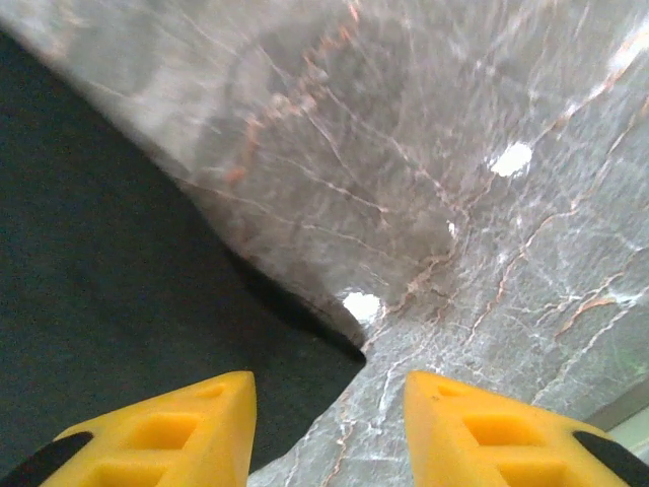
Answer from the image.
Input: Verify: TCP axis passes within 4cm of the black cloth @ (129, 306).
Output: no
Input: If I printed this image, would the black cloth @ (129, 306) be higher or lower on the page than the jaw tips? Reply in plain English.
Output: In the image, the black cloth @ (129, 306) appears higher than the jaw tips.
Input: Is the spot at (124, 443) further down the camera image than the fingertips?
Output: Yes.
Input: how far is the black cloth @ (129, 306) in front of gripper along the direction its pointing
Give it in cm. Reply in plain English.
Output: The black cloth @ (129, 306) lies ahead of the gripper tips, along the gripper axis, by 1.9cm.
